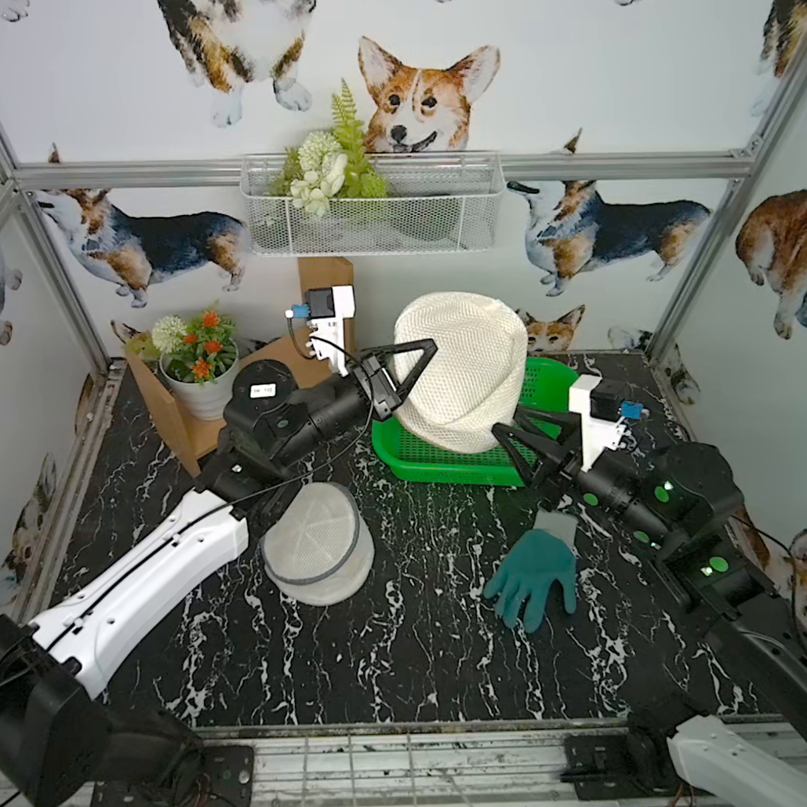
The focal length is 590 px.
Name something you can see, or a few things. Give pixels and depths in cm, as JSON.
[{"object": "artificial fern and white flowers", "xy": [325, 165], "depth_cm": 80.7}, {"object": "artificial flower plant in pot", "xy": [199, 347], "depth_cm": 94.4}, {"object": "teal rubber glove", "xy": [543, 557], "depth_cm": 95.0}]
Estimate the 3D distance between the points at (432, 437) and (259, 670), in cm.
43.3
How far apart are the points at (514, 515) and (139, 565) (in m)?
0.689
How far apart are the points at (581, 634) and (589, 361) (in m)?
0.588
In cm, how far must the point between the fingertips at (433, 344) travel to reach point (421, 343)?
1.6
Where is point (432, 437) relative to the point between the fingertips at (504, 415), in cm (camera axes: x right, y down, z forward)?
-7.4, 2.8, 5.5
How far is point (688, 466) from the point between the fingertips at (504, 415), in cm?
19.6
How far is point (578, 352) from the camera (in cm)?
126.9
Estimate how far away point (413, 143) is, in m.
0.936
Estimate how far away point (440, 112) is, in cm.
90.0
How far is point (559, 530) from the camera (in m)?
0.968
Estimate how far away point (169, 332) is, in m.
0.954
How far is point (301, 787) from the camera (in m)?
0.752
